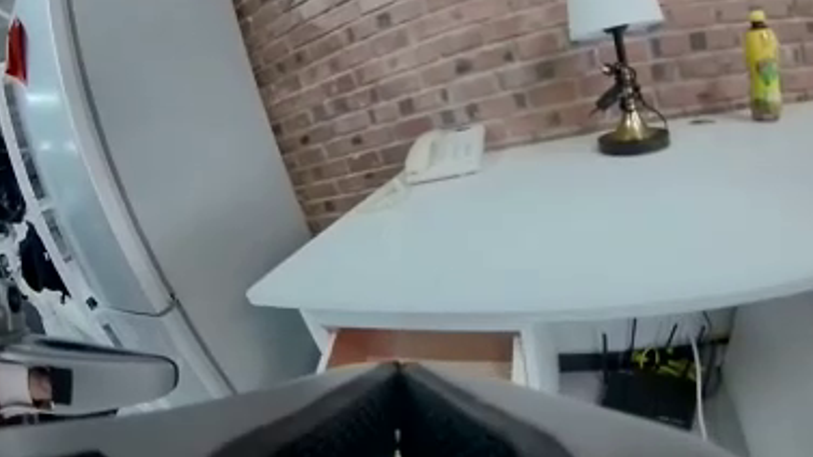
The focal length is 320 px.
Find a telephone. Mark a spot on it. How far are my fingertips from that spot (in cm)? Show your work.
Where the fingertips would meet: pixel (385, 355), depth ≈ 10.7 cm
Telephone: pixel (451, 151), depth ≈ 71.0 cm
Forward = object depth - fingertip depth = 71.0 - 10.7 = 60.3 cm
Right of the fingertips ≈ 10.8 cm
Down from the fingertips ≈ -16.4 cm
Straight-line distance = √(forward² + right² + down²) = √(60.3² + 10.8² + (-16.4)²) = 63.4 cm
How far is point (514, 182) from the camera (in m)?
0.541
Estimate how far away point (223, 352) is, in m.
0.688
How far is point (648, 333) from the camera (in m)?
0.755
